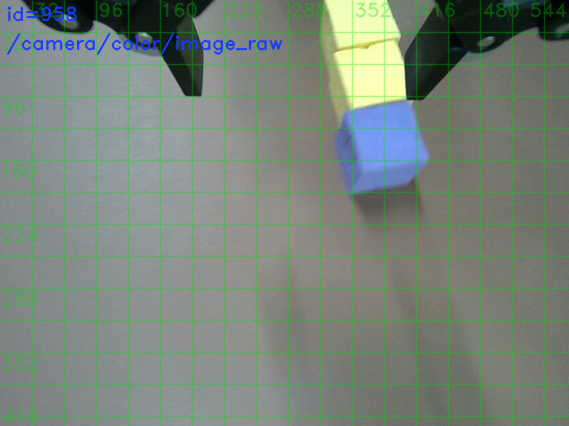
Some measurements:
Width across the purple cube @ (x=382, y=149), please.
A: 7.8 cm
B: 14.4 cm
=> A
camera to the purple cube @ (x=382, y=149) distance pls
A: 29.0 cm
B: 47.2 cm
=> A
